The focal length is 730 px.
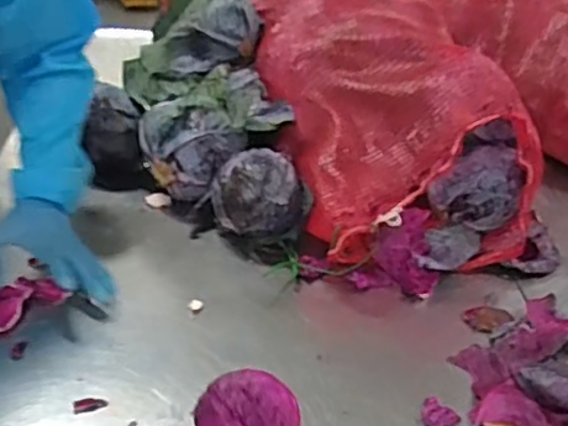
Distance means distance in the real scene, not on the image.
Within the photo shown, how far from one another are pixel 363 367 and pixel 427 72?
460 millimetres

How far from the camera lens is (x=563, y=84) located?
1.322 m

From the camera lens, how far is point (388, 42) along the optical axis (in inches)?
44.97

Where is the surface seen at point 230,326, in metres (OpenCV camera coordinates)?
(-0.067, 0.143, 0.912)

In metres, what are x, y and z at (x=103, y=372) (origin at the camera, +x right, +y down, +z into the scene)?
(-0.208, 0.183, 0.832)

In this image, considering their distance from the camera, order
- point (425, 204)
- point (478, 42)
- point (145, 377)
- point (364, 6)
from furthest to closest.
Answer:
point (478, 42), point (364, 6), point (425, 204), point (145, 377)

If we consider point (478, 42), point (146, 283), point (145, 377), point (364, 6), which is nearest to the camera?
point (145, 377)

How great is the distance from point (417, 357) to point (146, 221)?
1.513ft

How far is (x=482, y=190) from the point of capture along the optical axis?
105.4cm

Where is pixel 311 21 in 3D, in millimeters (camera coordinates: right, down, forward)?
(46, -315, 1219)

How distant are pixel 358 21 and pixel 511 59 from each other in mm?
421

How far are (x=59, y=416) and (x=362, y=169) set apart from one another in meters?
0.523

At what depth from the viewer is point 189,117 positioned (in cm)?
108.2

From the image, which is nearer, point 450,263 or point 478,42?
point 450,263

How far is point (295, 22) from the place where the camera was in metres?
1.231

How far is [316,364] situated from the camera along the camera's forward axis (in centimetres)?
87.7

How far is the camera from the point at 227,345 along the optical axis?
0.888m

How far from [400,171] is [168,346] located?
0.410m

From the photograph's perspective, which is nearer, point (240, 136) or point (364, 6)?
point (240, 136)

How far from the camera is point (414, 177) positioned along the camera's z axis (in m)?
1.032

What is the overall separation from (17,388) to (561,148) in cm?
98.6

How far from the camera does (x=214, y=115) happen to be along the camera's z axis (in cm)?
111.0

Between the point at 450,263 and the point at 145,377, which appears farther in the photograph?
the point at 450,263
